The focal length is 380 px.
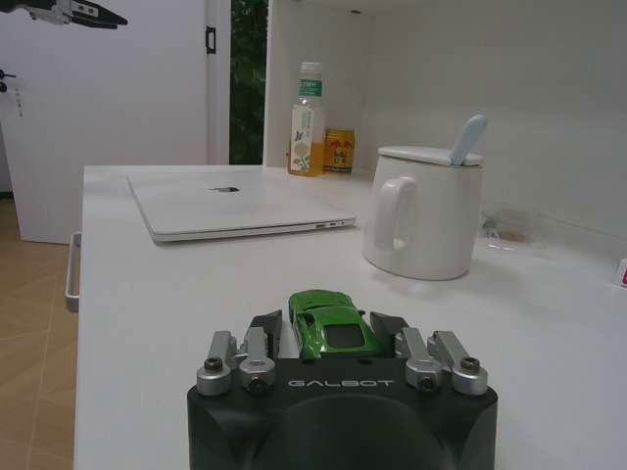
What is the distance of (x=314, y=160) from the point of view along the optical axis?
740 mm

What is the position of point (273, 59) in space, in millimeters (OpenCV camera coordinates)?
(-74, -378, 804)

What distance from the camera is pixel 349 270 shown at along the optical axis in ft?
0.973

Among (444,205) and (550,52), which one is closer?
(444,205)

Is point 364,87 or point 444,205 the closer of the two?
point 444,205

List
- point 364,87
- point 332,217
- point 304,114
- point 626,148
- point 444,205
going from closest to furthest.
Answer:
point 444,205 → point 332,217 → point 626,148 → point 304,114 → point 364,87

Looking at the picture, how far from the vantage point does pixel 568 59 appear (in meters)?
0.512

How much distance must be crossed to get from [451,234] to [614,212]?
1.077 feet

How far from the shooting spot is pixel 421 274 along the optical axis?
0.999 ft

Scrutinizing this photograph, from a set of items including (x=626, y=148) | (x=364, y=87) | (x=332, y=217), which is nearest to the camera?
(x=332, y=217)

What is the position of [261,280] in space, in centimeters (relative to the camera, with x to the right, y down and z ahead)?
(-3.3, 3.0, 26.8)

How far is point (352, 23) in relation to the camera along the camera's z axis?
83.3cm

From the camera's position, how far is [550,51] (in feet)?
1.746

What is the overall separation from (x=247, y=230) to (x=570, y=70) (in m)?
0.487

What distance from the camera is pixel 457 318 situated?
9.36 inches

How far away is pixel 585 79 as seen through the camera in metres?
0.497

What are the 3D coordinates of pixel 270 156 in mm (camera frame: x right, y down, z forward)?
(-85, -183, 854)

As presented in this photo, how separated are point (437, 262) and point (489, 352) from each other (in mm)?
107

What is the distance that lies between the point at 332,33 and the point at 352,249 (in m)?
0.658

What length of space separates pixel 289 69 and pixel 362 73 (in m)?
0.179

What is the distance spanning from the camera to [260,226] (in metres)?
0.373

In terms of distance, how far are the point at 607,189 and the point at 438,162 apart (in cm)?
34.8

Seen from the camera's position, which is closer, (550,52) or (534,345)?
(534,345)
